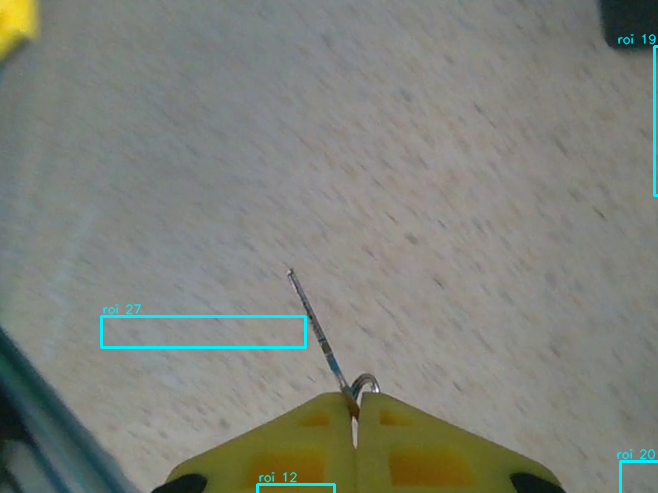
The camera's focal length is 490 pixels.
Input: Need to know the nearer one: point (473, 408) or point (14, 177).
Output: Going with point (473, 408).
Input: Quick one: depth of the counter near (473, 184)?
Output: That's 21.4 cm.
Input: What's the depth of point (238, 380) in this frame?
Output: Estimated at 26.2 cm.
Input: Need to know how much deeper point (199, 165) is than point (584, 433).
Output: Depth difference is 15.4 cm.
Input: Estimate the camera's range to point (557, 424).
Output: Its depth is about 17.4 cm.
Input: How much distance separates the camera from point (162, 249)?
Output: About 32.3 cm from the camera.
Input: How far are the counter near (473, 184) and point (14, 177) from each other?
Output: Approximately 44.9 cm.
